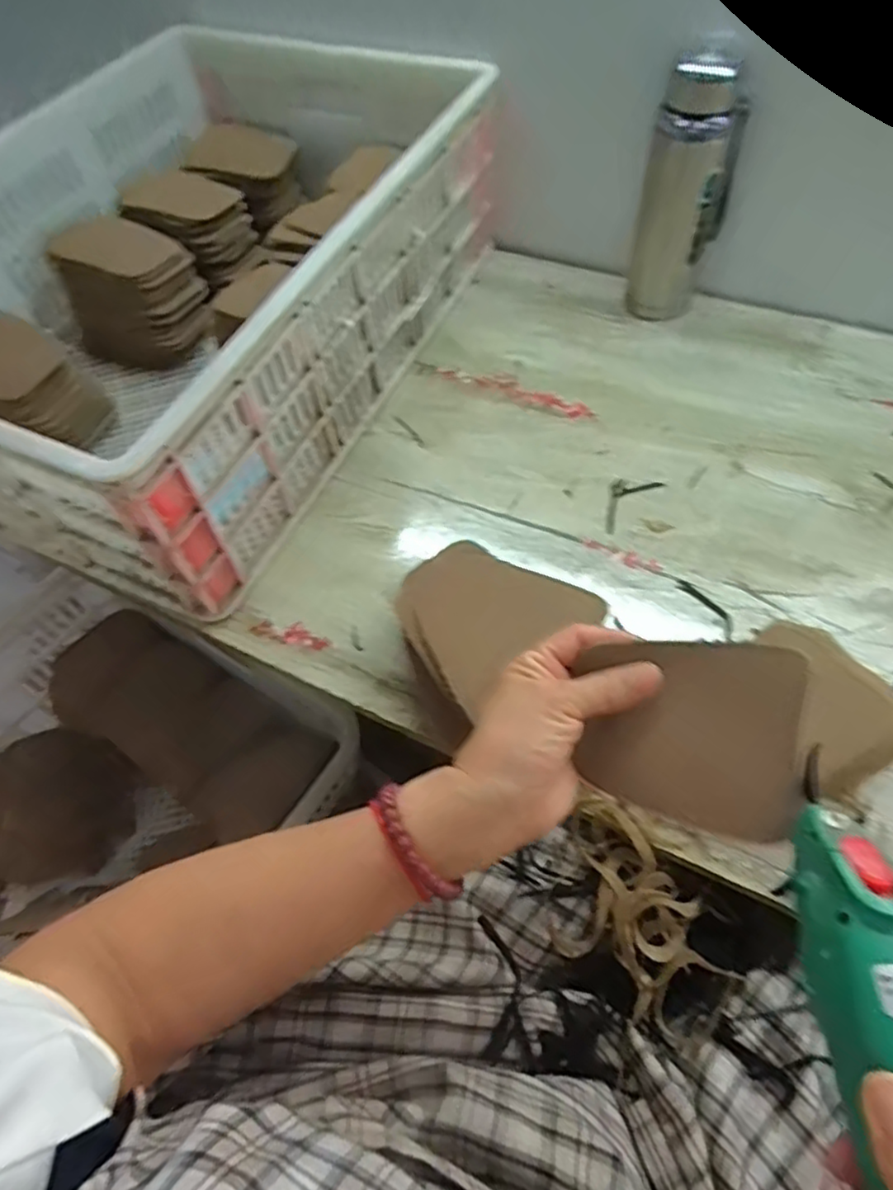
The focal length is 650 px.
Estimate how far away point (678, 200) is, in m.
0.607
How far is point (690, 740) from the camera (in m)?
0.316
